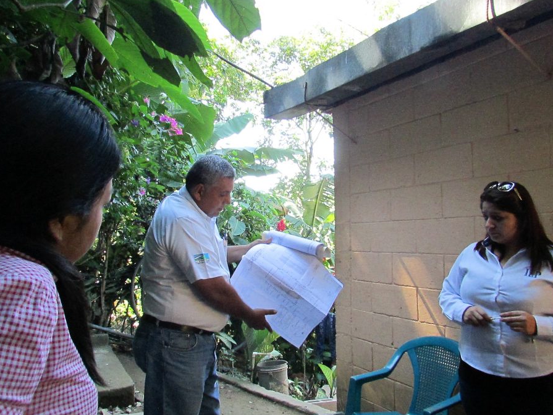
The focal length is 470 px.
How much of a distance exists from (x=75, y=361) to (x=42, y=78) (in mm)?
1022

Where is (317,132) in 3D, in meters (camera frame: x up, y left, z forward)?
(2.11, -1.16, 13.31)

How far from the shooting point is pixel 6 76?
1460 mm

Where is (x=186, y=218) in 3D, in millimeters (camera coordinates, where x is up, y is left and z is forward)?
(-50, 428, 2246)

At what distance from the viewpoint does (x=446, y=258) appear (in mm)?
2842

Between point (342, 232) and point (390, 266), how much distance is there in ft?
1.77

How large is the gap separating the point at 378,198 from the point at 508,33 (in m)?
1.30

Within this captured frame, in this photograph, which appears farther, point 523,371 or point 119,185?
point 119,185

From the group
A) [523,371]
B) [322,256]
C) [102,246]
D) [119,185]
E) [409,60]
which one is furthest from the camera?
[102,246]

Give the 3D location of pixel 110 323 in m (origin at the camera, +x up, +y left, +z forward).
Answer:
(-1.46, 2.08, 5.92)

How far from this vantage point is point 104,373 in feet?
12.7

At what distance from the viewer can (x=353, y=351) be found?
3.54m

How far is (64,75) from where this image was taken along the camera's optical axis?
2096 millimetres

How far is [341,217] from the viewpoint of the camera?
3661 millimetres

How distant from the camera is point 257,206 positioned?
6.21 m

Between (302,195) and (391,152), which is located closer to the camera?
(391,152)

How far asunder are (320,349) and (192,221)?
14.2 ft

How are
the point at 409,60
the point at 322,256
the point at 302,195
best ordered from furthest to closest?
1. the point at 302,195
2. the point at 409,60
3. the point at 322,256

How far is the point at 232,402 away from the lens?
4517mm

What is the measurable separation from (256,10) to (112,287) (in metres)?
4.92

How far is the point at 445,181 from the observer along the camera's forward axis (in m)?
2.87

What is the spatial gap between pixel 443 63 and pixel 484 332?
163cm

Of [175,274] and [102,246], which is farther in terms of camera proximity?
[102,246]
